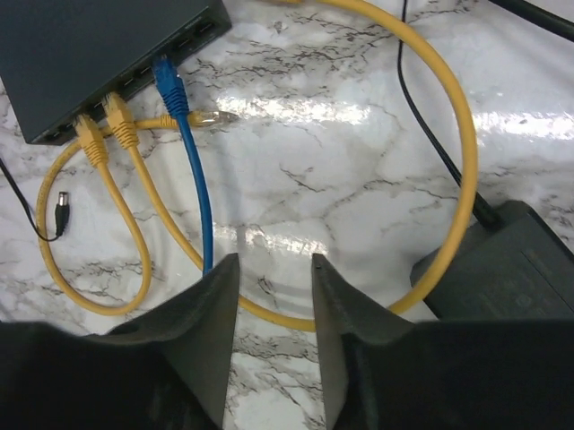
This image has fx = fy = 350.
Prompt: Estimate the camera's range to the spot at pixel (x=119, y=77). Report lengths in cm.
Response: Approximately 20.4 cm.

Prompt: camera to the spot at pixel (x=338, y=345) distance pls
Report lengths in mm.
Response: Approximately 70 mm.

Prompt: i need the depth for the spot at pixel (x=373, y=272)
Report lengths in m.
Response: Approximately 0.197 m.

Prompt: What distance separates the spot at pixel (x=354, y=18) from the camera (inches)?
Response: Approximately 7.0 in.

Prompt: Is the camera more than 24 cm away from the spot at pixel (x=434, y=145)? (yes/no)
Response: No.

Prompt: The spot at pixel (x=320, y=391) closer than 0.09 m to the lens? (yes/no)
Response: No.

